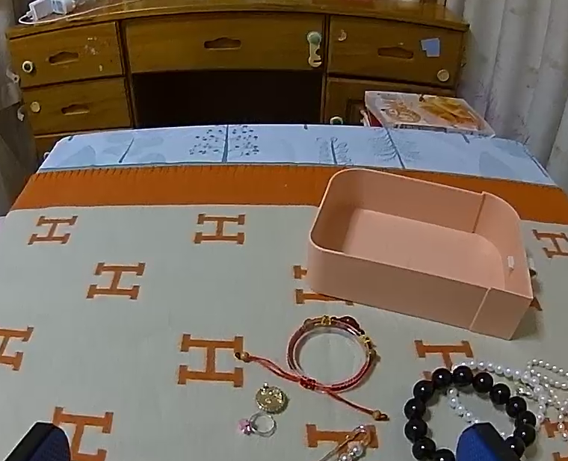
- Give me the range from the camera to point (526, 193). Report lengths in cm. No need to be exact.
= 50
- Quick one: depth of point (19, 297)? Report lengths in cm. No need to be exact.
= 35
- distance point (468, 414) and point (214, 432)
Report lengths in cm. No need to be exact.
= 17
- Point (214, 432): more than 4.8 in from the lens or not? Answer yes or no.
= Yes.
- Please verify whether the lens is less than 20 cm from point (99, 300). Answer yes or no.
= No.
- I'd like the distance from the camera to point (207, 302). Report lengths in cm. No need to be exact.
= 36
